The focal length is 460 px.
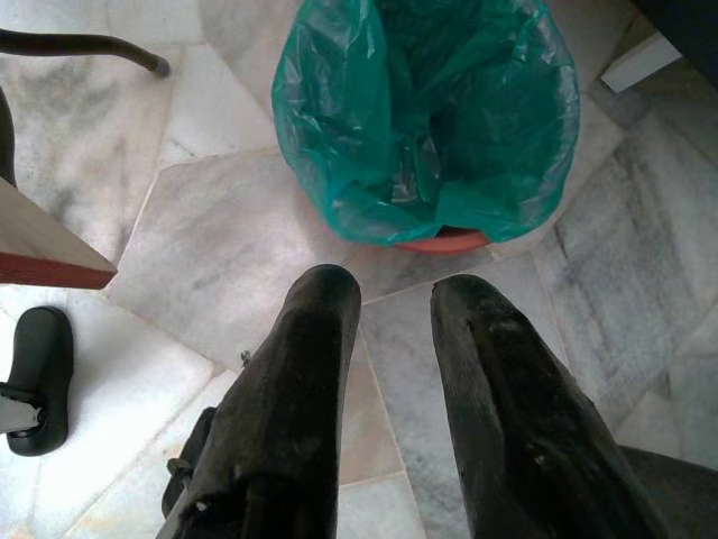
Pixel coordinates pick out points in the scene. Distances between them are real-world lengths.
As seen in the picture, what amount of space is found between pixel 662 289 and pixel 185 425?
0.74m

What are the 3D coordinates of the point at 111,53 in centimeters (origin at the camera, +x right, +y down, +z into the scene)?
(-29.5, -25.4, 53.9)

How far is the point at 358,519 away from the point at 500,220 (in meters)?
0.49

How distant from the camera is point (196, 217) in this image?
63.8cm

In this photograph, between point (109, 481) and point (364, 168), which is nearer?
point (364, 168)

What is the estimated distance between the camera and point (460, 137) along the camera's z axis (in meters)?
0.57

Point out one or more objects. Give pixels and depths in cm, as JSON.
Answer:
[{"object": "green liner", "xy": [432, 112], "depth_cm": 58.5}]

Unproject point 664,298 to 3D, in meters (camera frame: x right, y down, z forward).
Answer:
(0.479, 0.050, 0.703)

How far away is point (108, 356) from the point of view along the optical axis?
24.44 inches

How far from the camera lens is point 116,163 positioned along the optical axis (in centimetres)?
63.1

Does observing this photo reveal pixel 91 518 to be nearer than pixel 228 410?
No

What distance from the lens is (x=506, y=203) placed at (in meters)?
0.42

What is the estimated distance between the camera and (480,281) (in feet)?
0.32

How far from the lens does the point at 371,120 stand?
1.350ft

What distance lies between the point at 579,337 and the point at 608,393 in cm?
9.9

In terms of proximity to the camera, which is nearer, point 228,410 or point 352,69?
point 228,410

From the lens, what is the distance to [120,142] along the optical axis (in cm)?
63.3

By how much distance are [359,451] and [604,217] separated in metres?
0.51
